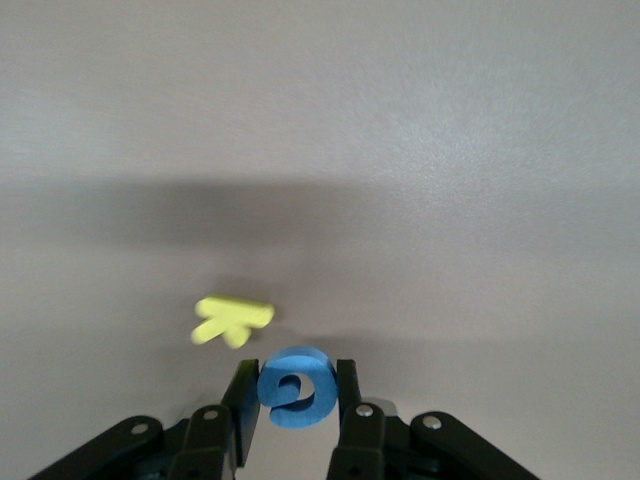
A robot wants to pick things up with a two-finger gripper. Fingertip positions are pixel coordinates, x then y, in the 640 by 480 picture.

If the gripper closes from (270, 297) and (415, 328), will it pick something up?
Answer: No

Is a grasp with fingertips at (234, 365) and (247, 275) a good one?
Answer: Yes

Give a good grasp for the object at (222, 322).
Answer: [[229, 362], [240, 276]]

